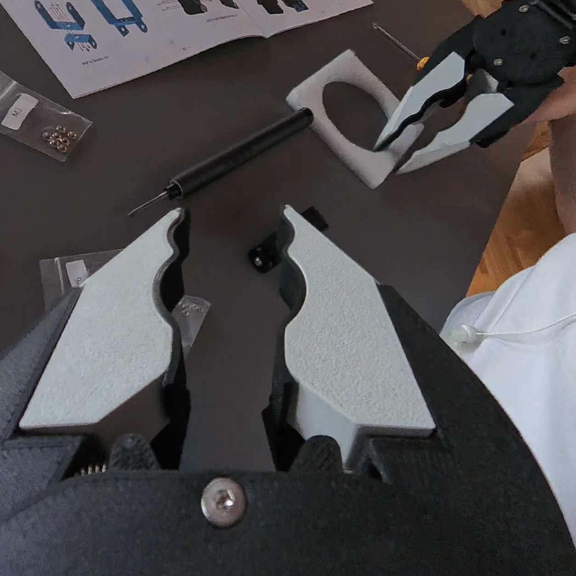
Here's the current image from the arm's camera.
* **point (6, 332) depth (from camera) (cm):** 18
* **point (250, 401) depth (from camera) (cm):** 24
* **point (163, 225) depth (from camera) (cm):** 11
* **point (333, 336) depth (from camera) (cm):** 8
